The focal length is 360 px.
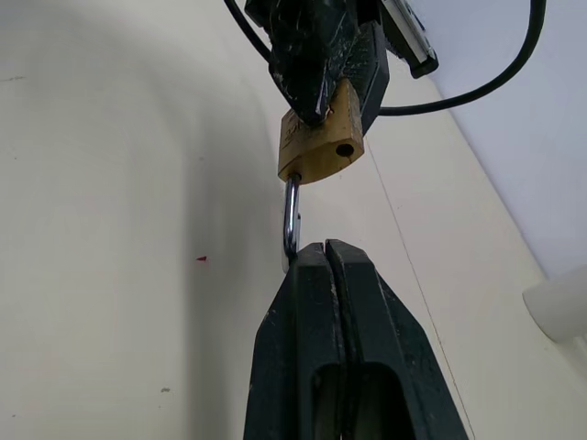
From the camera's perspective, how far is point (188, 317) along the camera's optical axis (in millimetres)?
164

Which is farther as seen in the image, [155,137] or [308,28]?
[155,137]

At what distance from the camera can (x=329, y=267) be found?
7.6cm

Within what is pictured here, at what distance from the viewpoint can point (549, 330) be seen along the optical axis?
1.327 ft

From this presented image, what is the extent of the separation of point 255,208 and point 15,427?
0.509ft

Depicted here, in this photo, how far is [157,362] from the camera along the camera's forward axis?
0.145 metres

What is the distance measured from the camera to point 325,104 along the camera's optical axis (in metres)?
0.106

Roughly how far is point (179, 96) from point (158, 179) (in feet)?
0.256

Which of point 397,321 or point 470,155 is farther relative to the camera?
point 470,155

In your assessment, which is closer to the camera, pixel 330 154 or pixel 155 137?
pixel 330 154

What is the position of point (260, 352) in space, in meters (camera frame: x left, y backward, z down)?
(0.005, -0.063, 0.024)

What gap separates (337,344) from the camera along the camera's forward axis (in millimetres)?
62

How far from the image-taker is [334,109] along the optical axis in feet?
0.360

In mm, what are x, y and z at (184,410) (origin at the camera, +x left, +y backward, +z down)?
(41, -141, 76)

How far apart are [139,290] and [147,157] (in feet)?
0.266

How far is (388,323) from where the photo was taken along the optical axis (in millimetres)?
64

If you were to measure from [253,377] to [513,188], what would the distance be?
674mm

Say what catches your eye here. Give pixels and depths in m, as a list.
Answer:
- shackle [291, 218]: 0.102 m
